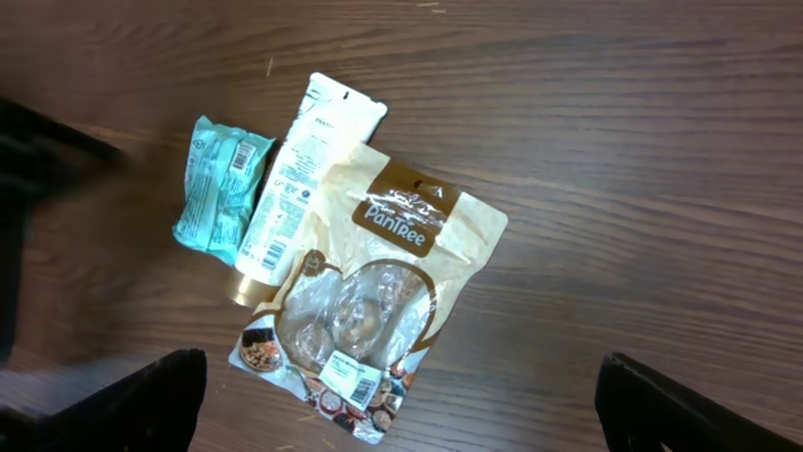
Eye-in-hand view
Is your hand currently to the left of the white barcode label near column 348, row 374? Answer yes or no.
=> No.
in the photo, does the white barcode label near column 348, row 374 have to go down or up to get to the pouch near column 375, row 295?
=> up
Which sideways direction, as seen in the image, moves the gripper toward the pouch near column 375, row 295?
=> left
